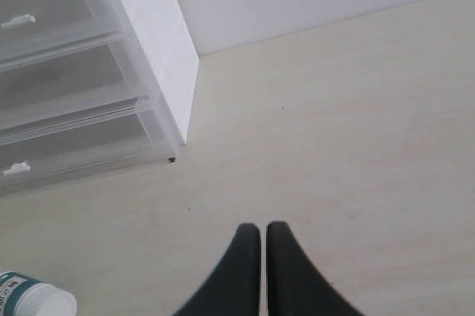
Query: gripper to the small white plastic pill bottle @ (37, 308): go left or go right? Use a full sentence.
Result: Compared with the jaws, the small white plastic pill bottle @ (37, 308) is off to the left.
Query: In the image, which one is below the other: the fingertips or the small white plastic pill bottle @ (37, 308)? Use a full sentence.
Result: In the image, the small white plastic pill bottle @ (37, 308) is below the fingertips.
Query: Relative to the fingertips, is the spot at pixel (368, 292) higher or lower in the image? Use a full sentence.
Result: The spot at pixel (368, 292) is lower in the image.
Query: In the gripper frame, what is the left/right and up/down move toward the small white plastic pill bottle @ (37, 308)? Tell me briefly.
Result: Go 16.1 cm to the left and 14.4 cm down.
